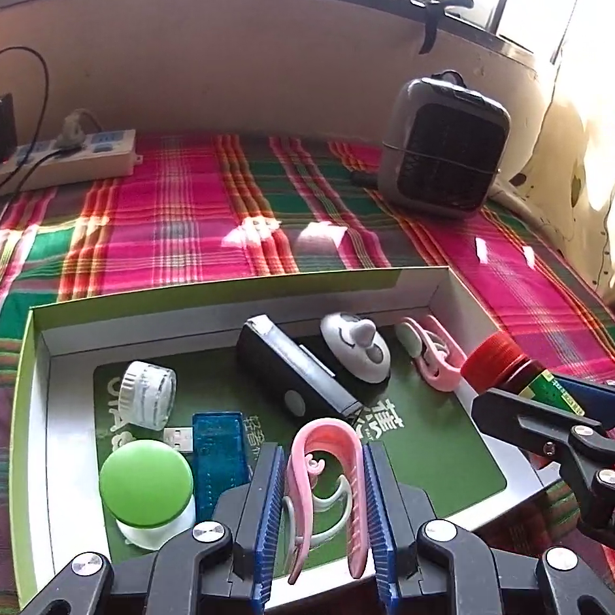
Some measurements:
Q: If the robot must leave behind whichever item appears nearer the bottom of the photo, which of the white round gadget seen at [356, 348] or the blue USB stick seen at [216, 449] does it take?
A: the white round gadget
Q: Suppose wrapping paper unrolled sideways across the frame reached the white round gadget seen at [356, 348] first and the blue USB stick seen at [216, 449] second. Which edge, right or left, did it start at?
A: right
Q: To help someone find the blue USB stick seen at [216, 449], should I tell them to look left of the white round gadget seen at [356, 348] in the image?
A: yes
Q: With y measured downward from the top of the image, whose center has the higher y number, the white round gadget seen at [356, 348] or the green-lidded jar seen at [147, 485]?
A: the green-lidded jar
